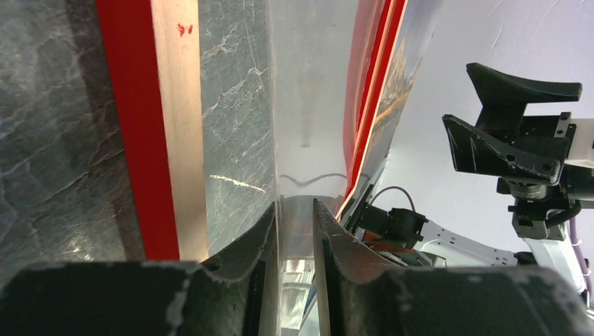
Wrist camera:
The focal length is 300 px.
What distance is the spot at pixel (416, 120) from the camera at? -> 88 centimetres
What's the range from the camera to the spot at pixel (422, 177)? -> 96 centimetres
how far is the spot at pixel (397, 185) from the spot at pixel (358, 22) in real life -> 82 centimetres
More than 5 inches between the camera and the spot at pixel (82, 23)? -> no
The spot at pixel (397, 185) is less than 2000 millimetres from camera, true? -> yes
